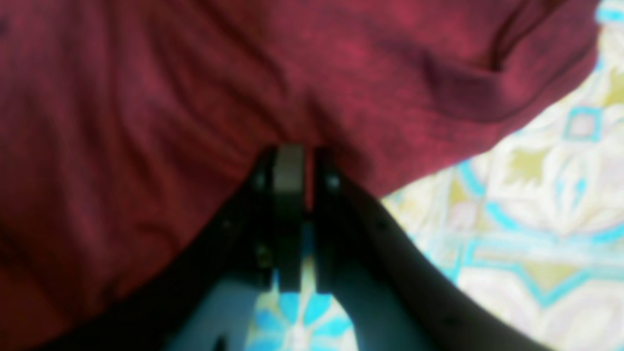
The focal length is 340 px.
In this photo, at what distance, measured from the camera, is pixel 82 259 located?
12.4cm

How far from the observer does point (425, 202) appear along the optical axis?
0.13 m

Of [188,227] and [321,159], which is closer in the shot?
[321,159]

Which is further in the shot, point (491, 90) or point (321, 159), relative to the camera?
point (491, 90)

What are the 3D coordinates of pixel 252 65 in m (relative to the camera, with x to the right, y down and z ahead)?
(-0.023, -0.042, 0.131)

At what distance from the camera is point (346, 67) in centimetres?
13.2

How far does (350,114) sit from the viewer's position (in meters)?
0.13

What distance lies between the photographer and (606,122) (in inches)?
5.13

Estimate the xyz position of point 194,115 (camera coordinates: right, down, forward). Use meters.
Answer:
(-0.045, -0.023, 0.131)

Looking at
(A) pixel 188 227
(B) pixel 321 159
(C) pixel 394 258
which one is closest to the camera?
(C) pixel 394 258

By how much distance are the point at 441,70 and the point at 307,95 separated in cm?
5.0

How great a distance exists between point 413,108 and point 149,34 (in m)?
0.10

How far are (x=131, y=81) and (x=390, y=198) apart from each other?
0.11 m

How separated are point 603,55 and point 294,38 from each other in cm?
11.4

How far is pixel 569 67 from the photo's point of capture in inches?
5.14

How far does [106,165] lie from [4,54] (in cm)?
5.8

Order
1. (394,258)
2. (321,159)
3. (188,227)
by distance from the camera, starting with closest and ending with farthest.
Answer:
(394,258) → (321,159) → (188,227)

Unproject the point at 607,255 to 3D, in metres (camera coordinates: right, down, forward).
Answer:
(0.110, 0.030, 0.130)

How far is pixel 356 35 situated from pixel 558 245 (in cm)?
10.9

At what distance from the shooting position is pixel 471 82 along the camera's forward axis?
13.0cm

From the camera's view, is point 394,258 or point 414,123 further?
point 414,123

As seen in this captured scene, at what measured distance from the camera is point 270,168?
0.10 metres

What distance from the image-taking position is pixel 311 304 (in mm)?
129
